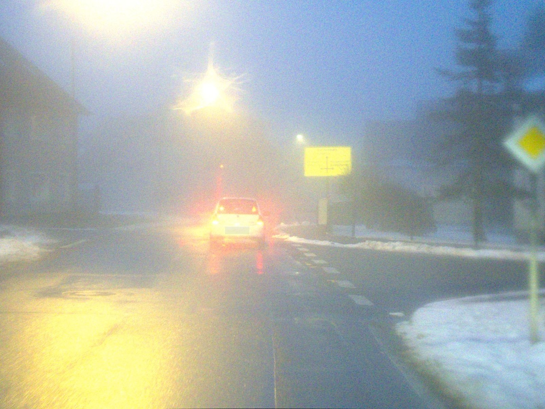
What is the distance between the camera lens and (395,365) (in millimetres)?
10581

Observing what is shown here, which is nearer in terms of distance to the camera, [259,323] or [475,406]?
[475,406]

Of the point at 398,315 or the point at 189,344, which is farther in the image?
the point at 398,315

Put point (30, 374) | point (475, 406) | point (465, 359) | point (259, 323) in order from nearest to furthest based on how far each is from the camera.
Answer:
point (475, 406) → point (30, 374) → point (465, 359) → point (259, 323)

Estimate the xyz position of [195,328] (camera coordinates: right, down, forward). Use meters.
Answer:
(-0.87, 1.39, 13.26)

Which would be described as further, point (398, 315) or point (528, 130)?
point (398, 315)

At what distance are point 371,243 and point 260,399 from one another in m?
26.0

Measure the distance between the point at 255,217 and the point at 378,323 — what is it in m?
18.6

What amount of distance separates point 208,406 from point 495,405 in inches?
81.4

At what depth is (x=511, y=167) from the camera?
35.3 feet

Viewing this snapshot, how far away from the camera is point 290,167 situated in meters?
68.4

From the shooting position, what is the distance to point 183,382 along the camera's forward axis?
29.8 feet

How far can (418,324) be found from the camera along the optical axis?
45.9ft

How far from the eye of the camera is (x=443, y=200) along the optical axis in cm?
1086

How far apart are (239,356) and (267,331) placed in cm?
237

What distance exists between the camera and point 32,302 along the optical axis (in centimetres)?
1575

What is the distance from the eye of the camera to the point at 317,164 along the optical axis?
224ft

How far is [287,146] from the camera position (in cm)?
6819

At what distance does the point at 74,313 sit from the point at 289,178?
2139 inches

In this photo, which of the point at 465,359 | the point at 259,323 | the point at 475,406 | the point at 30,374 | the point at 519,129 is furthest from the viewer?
the point at 259,323

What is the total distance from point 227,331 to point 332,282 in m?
55.6

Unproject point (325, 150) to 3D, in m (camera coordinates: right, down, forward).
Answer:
(3.07, -3.17, 68.30)

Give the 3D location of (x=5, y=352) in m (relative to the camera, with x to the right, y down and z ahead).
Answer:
(-2.49, 1.37, 10.87)
